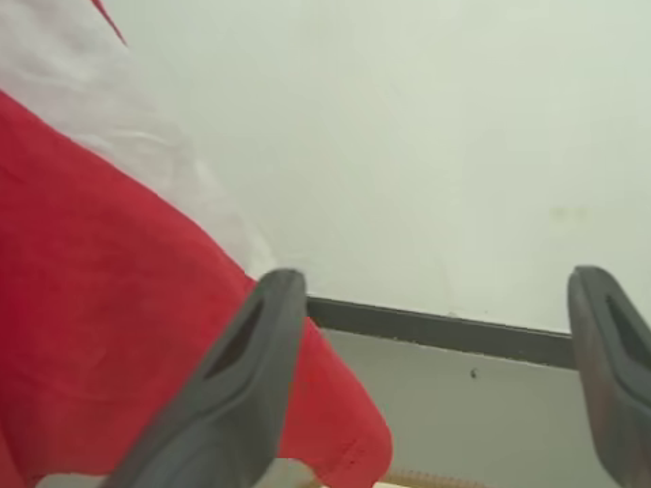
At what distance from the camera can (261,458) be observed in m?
0.093

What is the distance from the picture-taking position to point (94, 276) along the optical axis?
0.653 ft

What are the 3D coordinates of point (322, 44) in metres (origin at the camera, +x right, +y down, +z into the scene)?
(0.000, -0.199, 0.687)

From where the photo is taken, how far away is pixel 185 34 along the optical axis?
2.574ft

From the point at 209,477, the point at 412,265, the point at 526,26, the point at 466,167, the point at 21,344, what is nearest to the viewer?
the point at 209,477

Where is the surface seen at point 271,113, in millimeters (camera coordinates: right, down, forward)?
(-57, -145, 776)

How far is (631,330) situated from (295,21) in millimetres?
650

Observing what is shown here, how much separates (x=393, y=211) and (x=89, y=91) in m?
0.582

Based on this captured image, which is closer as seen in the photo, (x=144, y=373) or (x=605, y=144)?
(x=144, y=373)

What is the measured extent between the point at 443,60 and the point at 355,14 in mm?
96

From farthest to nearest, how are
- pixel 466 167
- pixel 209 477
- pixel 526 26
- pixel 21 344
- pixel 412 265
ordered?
pixel 412 265 > pixel 466 167 > pixel 526 26 > pixel 21 344 > pixel 209 477

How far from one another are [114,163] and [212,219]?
0.028 m

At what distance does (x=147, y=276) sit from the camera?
19.8 cm

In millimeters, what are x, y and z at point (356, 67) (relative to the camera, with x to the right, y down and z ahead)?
(32, -176, 679)

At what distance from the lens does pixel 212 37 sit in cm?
76.6

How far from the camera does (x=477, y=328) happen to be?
0.773 metres

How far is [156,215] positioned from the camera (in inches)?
7.59

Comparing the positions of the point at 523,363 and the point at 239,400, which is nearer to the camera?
the point at 239,400

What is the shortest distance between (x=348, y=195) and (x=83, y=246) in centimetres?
59.2

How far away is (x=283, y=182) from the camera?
824 mm

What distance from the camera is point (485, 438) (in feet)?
2.253

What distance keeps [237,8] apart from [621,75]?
0.396 m

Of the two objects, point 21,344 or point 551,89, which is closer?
point 21,344
